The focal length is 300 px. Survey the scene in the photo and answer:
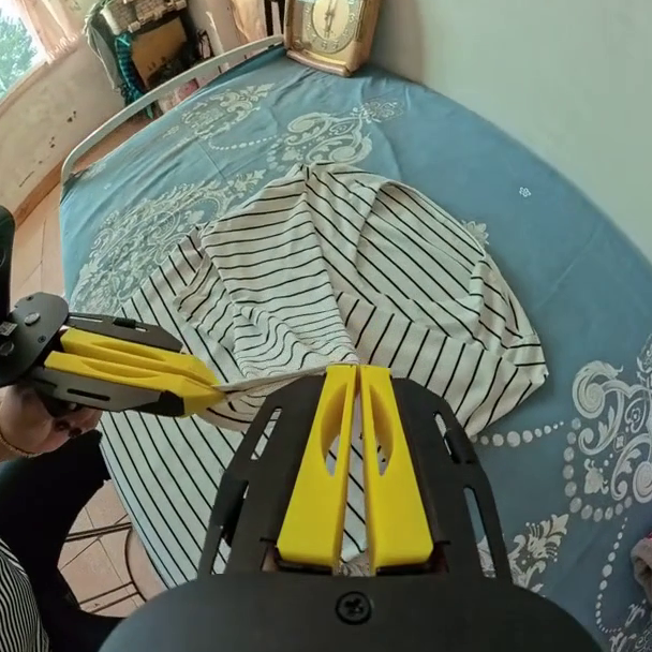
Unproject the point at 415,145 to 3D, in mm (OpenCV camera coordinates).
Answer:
(173, -376, 550)

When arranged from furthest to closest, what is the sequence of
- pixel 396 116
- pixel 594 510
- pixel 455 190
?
pixel 396 116, pixel 455 190, pixel 594 510

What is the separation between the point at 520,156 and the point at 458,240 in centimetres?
30.8

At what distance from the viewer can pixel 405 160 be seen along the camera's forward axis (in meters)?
0.534

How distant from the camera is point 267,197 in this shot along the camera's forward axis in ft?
1.726

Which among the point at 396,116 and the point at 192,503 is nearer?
the point at 192,503

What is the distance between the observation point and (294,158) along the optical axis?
0.585 metres

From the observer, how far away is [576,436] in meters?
0.300

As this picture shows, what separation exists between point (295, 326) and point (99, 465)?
413 millimetres

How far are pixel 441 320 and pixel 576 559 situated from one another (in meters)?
0.393

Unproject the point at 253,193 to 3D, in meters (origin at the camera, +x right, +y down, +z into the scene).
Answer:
(-0.141, -0.258, 0.557)

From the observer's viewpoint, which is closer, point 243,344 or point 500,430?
point 500,430

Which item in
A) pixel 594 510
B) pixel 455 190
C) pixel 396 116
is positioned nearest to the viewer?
pixel 594 510

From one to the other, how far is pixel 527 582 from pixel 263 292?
1.797ft

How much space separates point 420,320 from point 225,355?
27.8 centimetres

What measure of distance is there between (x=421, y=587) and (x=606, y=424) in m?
0.469

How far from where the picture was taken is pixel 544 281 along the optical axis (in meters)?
0.396

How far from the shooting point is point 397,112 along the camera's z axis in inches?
24.03

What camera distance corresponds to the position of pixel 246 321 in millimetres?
428

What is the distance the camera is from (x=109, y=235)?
0.595 metres

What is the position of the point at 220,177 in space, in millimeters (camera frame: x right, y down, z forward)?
(-227, -323, 599)

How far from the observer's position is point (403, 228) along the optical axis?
0.466 m

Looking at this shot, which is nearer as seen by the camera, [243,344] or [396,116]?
[243,344]
